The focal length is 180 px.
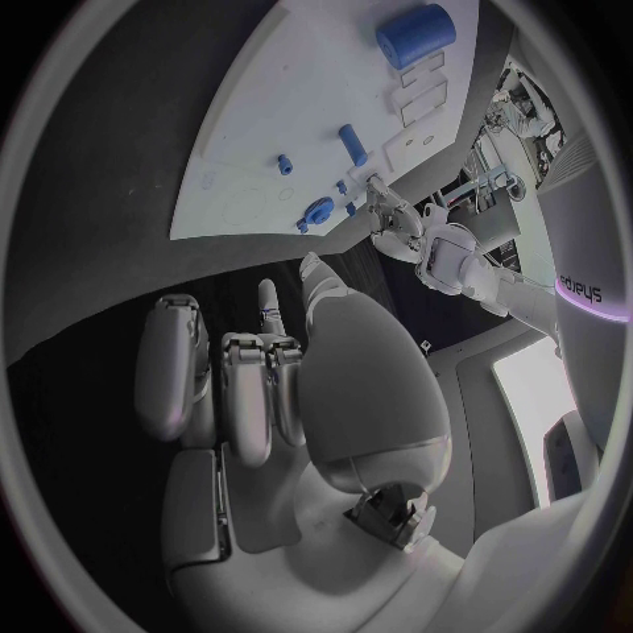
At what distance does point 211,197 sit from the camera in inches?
6.26

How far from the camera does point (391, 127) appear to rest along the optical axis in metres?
0.174

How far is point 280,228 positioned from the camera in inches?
12.37

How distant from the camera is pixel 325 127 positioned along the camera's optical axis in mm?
134

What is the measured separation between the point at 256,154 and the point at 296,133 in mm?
39

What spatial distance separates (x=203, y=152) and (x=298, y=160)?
0.101 m

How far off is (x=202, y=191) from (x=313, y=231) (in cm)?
29.2

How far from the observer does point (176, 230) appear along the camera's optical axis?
0.539 ft

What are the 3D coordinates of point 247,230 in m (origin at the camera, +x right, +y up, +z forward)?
(-0.103, 0.109, 0.258)

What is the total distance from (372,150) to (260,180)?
171 millimetres

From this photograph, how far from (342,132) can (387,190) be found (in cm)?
15.5

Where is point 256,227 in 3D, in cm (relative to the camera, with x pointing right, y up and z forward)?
(-9.0, 11.5, 26.7)

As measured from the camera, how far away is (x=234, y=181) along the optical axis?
0.159 m

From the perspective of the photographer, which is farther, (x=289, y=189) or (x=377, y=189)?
(x=377, y=189)

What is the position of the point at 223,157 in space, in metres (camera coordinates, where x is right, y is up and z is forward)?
(-0.073, 0.105, 0.114)

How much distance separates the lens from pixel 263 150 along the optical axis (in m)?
0.131

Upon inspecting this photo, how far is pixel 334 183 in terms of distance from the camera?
0.262m

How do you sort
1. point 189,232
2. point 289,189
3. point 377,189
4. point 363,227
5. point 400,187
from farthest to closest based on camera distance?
1. point 363,227
2. point 400,187
3. point 377,189
4. point 289,189
5. point 189,232

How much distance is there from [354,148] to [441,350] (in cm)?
274.9

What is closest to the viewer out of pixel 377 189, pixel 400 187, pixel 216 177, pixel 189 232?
pixel 216 177

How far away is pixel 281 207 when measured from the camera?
0.255m

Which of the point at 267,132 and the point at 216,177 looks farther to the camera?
the point at 216,177

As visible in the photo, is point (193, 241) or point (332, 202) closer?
point (193, 241)
